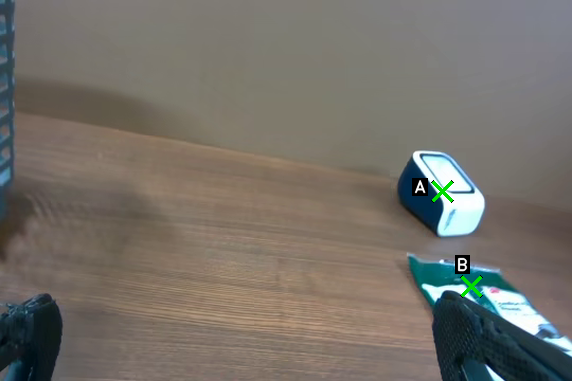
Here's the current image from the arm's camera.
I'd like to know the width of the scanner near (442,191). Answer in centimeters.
About 13.9 centimeters.
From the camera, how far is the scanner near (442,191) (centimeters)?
About 49.8 centimeters.
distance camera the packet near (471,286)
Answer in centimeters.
About 40.1 centimeters.
